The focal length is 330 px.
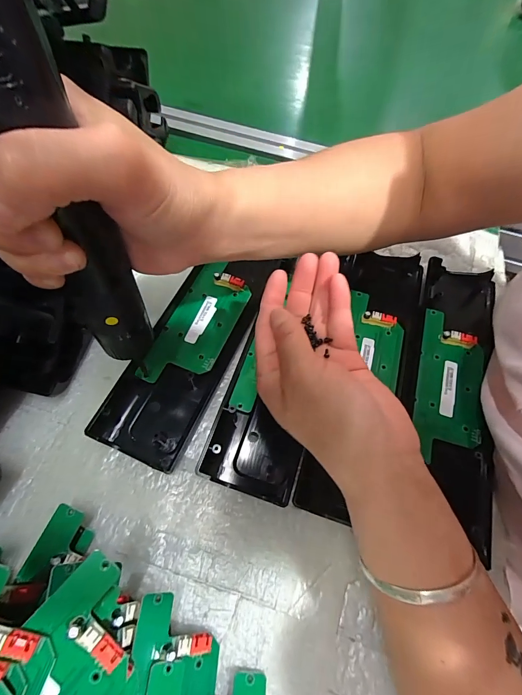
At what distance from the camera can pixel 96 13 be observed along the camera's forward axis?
267mm

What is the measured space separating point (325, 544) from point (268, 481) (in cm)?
5.6

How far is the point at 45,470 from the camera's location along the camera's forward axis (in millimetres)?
242

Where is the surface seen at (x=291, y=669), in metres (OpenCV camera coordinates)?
(0.019, 0.194, 0.197)

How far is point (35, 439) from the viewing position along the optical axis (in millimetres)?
251

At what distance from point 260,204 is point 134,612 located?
0.242m

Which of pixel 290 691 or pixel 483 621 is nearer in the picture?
pixel 483 621

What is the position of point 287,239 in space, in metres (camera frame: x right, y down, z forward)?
(0.017, -0.069, 0.209)

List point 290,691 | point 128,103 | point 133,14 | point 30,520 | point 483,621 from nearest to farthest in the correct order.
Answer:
1. point 483,621
2. point 290,691
3. point 30,520
4. point 128,103
5. point 133,14

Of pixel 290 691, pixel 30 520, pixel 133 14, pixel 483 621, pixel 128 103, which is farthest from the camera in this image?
pixel 133 14

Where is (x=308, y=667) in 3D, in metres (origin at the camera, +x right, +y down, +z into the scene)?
(0.029, 0.194, 0.198)

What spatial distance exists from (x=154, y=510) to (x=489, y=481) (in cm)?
24.6

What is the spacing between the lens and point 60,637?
156 mm

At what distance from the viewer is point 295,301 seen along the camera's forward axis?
0.215 meters

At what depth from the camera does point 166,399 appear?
26.5 centimetres

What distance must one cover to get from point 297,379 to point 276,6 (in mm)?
1193

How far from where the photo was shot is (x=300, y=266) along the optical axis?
8.34 inches

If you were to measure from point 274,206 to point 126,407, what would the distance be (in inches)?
7.29

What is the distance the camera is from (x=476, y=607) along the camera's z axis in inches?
5.84

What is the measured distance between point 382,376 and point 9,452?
295mm

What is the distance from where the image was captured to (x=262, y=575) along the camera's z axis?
21.7 cm

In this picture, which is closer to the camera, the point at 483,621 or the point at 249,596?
the point at 483,621
